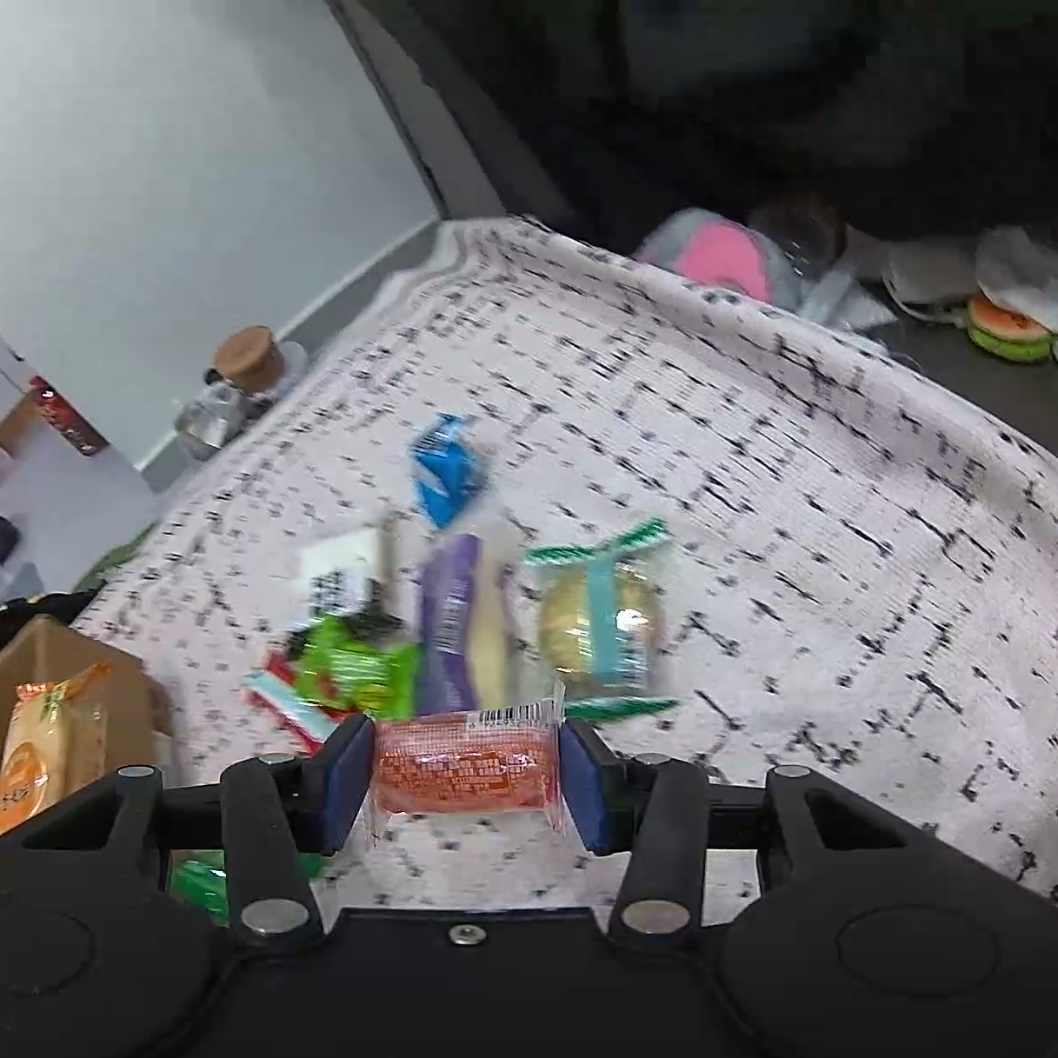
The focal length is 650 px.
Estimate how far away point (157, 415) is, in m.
1.291
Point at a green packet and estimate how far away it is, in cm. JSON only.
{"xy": [356, 669], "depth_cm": 28.3}
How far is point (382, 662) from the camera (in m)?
0.285
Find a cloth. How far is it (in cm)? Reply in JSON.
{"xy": [839, 540], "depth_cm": 24.0}
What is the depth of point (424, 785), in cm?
13.8
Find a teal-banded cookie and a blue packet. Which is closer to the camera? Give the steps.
Teal-banded cookie: at (601, 627), depth ≈ 25.0 cm
Blue packet: at (443, 469), depth ≈ 31.0 cm
Depths: 25.0 < 31.0
Closer to the camera: teal-banded cookie
